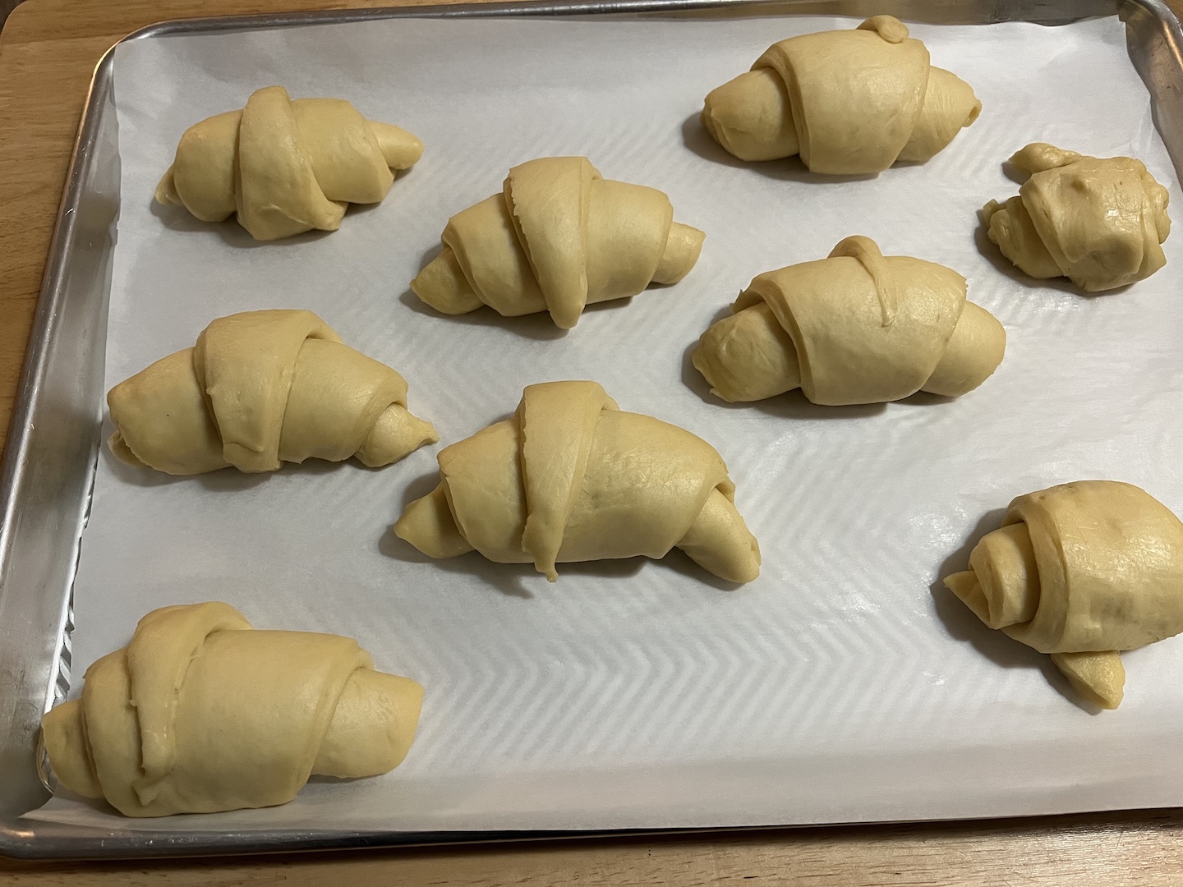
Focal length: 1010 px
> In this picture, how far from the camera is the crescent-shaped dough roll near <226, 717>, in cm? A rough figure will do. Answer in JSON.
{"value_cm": 32}
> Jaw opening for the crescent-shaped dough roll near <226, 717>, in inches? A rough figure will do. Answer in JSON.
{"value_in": 3}
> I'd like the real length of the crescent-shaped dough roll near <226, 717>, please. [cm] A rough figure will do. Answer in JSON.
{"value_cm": 12}
